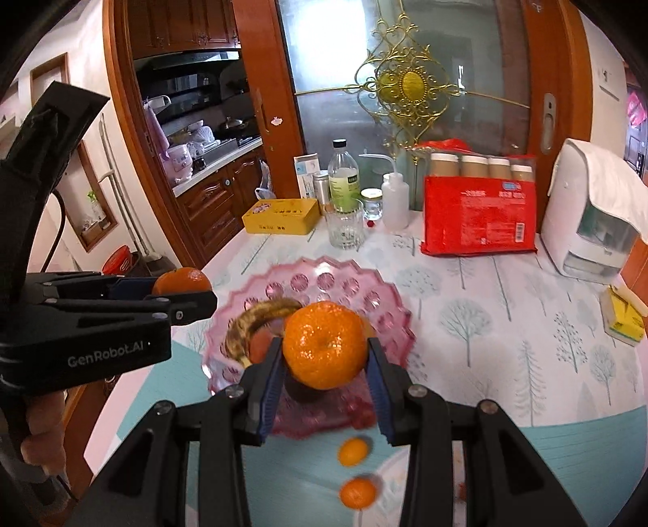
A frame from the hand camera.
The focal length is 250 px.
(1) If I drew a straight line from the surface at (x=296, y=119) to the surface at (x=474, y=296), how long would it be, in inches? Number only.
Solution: 24
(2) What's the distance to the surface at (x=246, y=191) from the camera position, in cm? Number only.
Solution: 164
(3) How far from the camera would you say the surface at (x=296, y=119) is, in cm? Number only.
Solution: 56
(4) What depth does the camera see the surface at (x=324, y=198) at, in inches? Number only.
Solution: 24
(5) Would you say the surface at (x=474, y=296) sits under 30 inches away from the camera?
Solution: Yes.
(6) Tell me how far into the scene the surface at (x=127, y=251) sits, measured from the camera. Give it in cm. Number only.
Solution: 100
